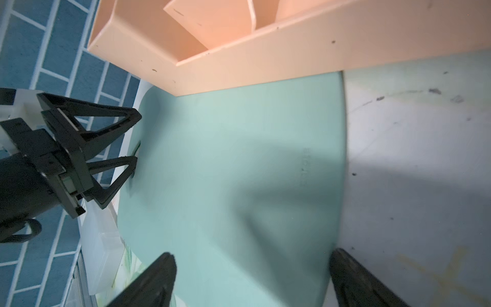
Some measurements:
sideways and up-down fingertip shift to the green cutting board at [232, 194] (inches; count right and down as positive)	-0.4, 0.0
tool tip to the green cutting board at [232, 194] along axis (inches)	1.9
